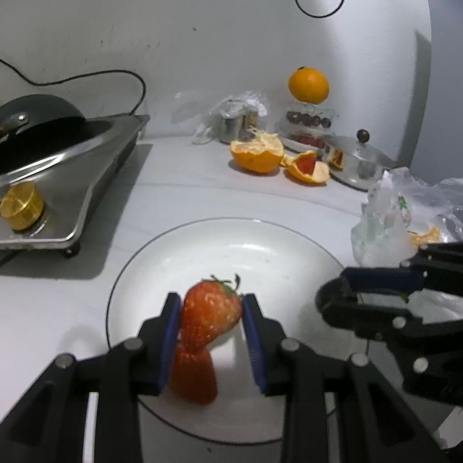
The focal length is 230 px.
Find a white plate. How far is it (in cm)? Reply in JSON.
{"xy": [280, 265], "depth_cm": 20.8}
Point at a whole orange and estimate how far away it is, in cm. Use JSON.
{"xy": [308, 84], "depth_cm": 39.0}
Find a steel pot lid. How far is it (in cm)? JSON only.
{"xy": [356, 148], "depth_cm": 37.1}
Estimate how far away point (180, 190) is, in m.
0.335
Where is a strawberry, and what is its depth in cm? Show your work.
Position in the image: (212, 306)
Edges: (209, 279), (212, 341)
Span in pixels = sqrt((212 - 209)^2 + (341 - 279)^2) = 62 px
Actual span: about 3.2 cm
Distance from the camera = focal length * actual span / span in pixels = 230 * 3.2 / 62 = 11.9 cm
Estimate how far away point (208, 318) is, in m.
0.108
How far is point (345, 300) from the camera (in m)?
0.123
